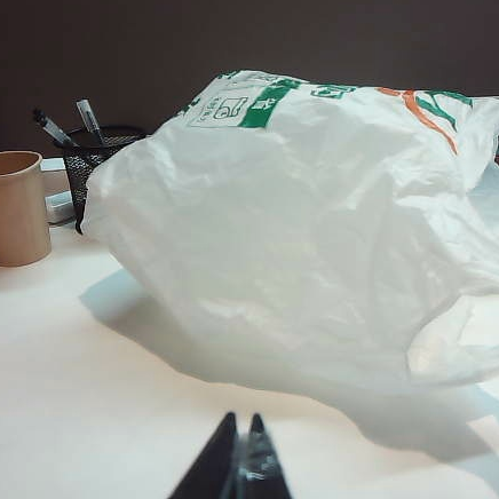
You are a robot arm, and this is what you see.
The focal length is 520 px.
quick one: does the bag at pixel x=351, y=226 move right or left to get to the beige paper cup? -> left
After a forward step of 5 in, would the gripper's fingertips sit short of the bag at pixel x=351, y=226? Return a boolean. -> true
